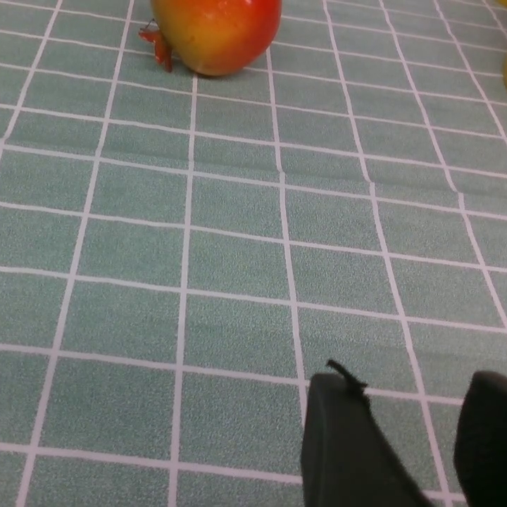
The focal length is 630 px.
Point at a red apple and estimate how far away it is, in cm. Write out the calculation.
Location: (219, 32)
Opposite edges: (142, 38), (273, 38)
Size in pixels = 273 - 142 = 131 px
Real size: about 8.2 cm
Depth = focal length * real size / size in pixels = 630 * 8.2 / 131 = 39.4 cm
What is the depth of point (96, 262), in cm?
28.1
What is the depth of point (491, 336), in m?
0.28
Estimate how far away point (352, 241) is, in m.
0.31
